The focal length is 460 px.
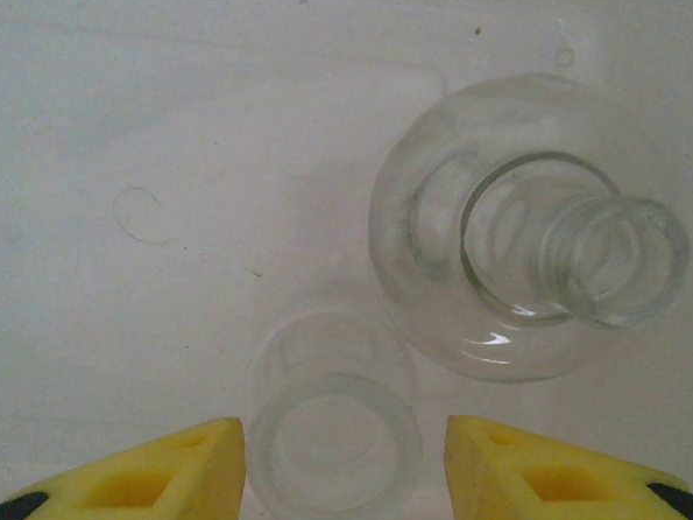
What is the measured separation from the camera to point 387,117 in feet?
0.515

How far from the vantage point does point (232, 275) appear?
161 mm

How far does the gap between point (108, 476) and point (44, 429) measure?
126 millimetres

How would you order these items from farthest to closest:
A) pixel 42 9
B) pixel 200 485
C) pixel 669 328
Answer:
1. pixel 669 328
2. pixel 42 9
3. pixel 200 485

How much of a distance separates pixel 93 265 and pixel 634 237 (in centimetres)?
15.8

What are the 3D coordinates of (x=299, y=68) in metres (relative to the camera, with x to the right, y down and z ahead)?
(-0.016, -0.064, 0.153)

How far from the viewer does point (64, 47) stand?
0.483ft

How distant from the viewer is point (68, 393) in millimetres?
162

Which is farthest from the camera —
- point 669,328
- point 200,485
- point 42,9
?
point 669,328

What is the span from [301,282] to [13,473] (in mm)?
129

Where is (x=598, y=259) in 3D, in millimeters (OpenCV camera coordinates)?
(41, 0, 75)

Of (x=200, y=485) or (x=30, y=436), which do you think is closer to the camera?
(x=200, y=485)

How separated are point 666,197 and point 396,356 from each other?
0.375 feet

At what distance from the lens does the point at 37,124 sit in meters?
0.150

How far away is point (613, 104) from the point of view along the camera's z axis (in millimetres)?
161

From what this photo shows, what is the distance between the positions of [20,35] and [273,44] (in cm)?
8.1

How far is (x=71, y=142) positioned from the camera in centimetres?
15.1

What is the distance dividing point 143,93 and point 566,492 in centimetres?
15.8

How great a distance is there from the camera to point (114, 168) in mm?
153

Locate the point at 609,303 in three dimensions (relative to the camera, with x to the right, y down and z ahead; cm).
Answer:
(4.5, 0.7, 7.7)

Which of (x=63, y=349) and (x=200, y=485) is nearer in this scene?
(x=200, y=485)

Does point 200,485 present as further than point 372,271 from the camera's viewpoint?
No

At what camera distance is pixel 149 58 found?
0.149m
